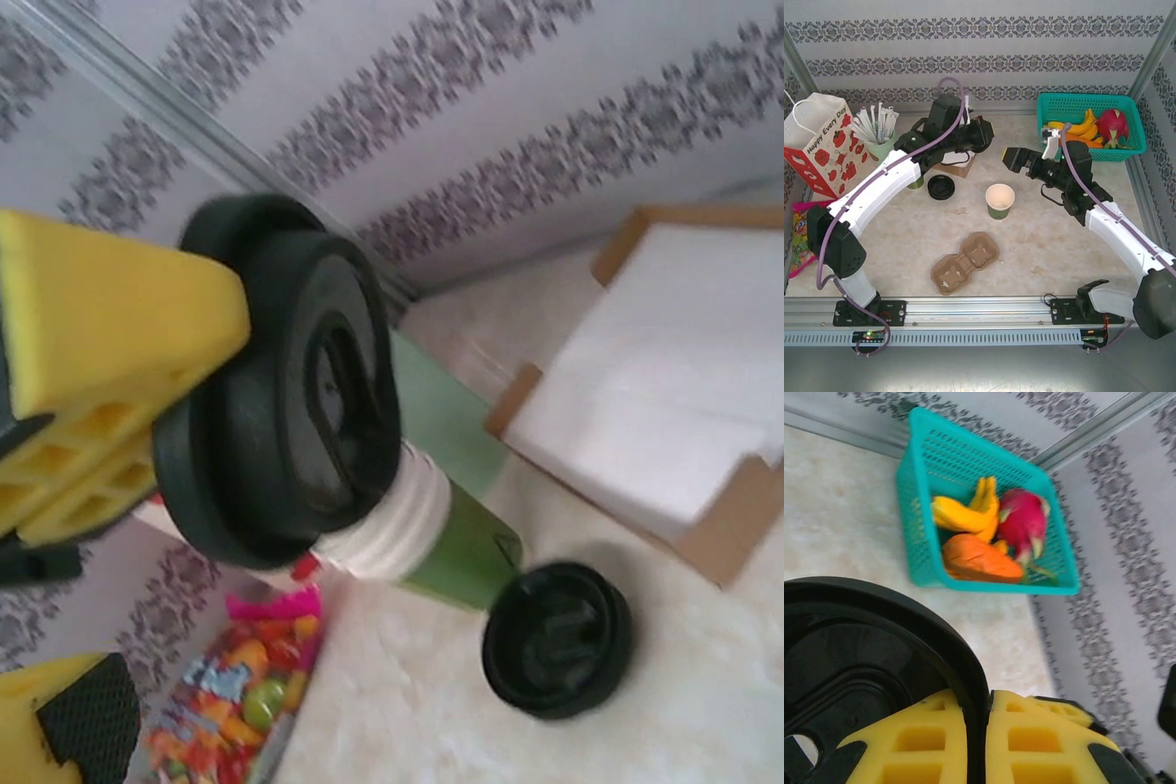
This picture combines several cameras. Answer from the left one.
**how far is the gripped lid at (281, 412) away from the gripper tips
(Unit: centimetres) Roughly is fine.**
I estimate 6 centimetres.

